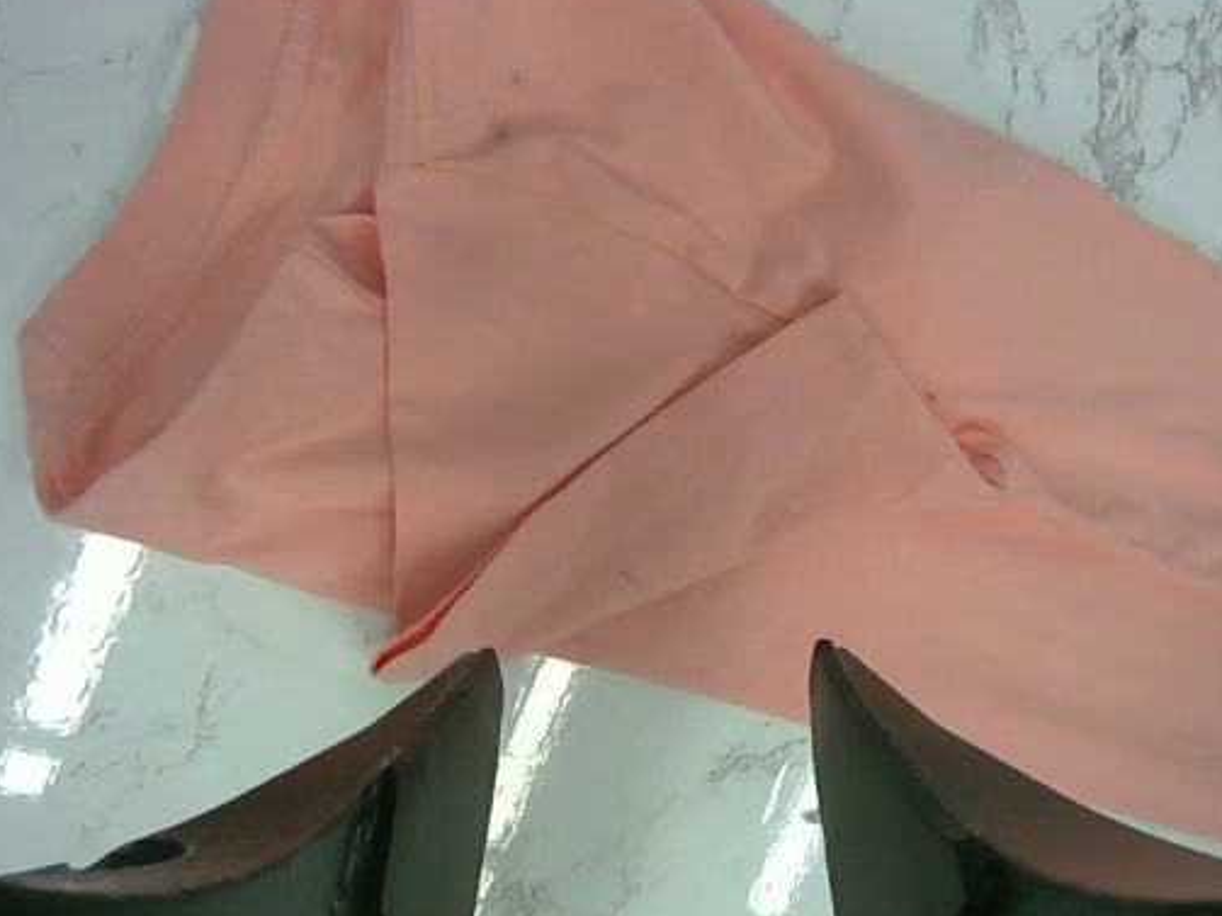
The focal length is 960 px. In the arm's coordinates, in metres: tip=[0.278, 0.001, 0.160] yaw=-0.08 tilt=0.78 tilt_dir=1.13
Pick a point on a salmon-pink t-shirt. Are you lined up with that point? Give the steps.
Salmon-pink t-shirt: at (547, 309)
Where the gripper would land if lowered vertically: (494, 542)
Error right in the image ~ 0.018 m
Error up in the image ~ 0.069 m
Image right, in the arm's axes = (cos(yaw), sin(yaw)) = (cos(-0.08), sin(-0.08)) = (0.997, -0.080)
Image up, in the arm's axes = (-sin(yaw), cos(yaw)) = (0.080, 0.997)
Move = error right * image right + error up * image up = 0.018 * (0.997, -0.080) + 0.069 * (0.080, 0.997) = (0.023, 0.067) m
Goal = tip + move = (0.278, 0.001) + (0.023, 0.067) = (0.301, 0.068) m
Distance to move = sqrt(0.023**2 + 0.067**2) = 0.071 m
Lined up (within 0.02 m)? 0.071 >= 0.02, so no
